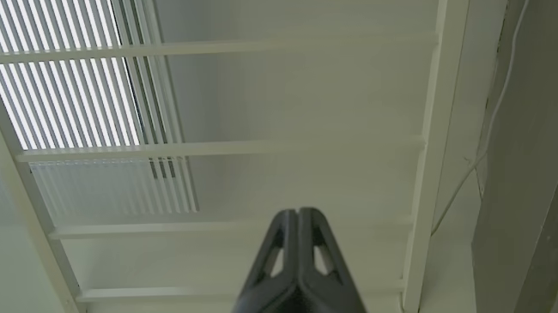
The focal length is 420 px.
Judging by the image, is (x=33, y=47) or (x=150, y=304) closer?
(x=33, y=47)

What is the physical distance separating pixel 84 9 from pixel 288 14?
410 millimetres

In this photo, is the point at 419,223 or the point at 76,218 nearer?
the point at 419,223

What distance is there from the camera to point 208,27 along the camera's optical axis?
95.0 centimetres

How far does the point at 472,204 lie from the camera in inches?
40.65

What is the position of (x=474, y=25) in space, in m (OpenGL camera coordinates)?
(0.414, 0.278, -0.898)

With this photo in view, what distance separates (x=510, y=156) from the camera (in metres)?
0.83

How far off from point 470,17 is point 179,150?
0.66 meters

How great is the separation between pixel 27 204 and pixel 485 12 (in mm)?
1035

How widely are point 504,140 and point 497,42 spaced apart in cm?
21.8

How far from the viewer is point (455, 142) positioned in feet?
3.35

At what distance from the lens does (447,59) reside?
715mm

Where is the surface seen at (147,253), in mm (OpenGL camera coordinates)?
(-338, -250, -1066)

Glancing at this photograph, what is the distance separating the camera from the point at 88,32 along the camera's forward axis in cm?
83.5

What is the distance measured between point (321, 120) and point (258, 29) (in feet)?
0.86

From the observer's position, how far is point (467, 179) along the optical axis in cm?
104.2

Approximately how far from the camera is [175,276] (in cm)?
104.6

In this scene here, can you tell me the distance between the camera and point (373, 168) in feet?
3.52

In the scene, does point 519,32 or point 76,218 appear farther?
point 76,218

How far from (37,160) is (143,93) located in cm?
25.2

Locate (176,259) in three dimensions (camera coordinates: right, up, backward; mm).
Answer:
(-261, -264, -1060)
